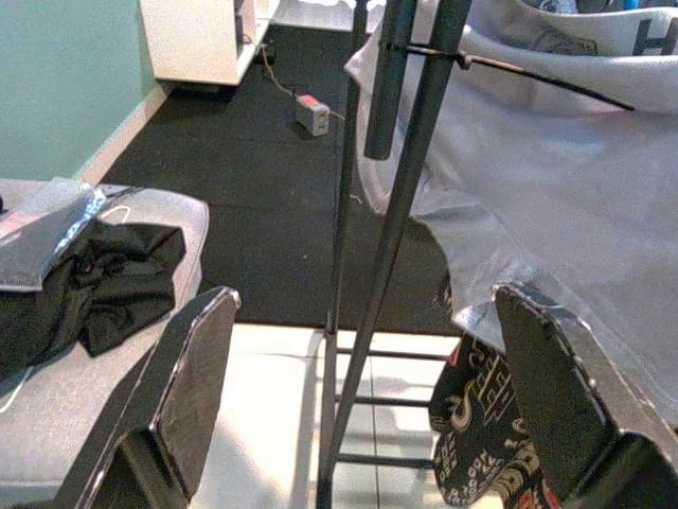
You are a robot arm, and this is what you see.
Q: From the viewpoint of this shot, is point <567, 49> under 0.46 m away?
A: Yes.
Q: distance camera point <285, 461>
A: 0.842 m.
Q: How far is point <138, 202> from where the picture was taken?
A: 0.807 m.
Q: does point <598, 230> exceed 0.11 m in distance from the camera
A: Yes.
